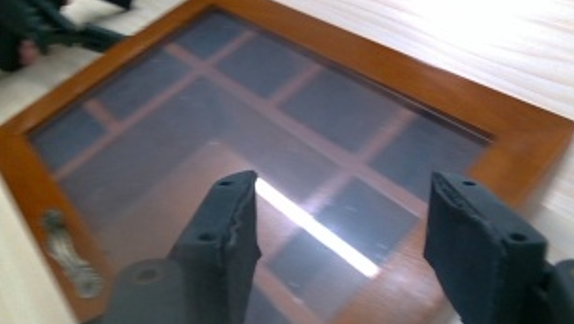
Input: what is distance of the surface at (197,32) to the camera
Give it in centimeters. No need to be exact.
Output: 29
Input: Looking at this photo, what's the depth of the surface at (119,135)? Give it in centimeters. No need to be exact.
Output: 25
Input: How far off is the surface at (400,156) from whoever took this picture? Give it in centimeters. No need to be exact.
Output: 19
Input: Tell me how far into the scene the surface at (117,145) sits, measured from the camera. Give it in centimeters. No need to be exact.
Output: 24
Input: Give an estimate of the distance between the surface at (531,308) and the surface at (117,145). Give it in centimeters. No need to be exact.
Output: 23
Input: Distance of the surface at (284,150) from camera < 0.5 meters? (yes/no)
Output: yes
